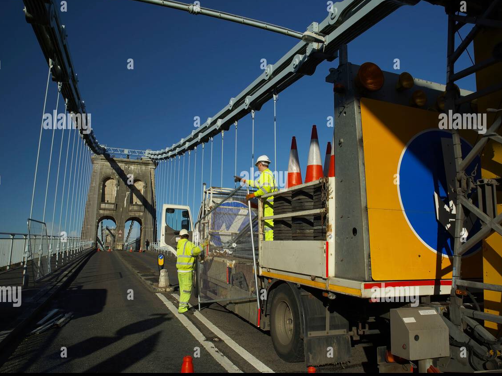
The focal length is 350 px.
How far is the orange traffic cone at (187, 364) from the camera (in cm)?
302.9
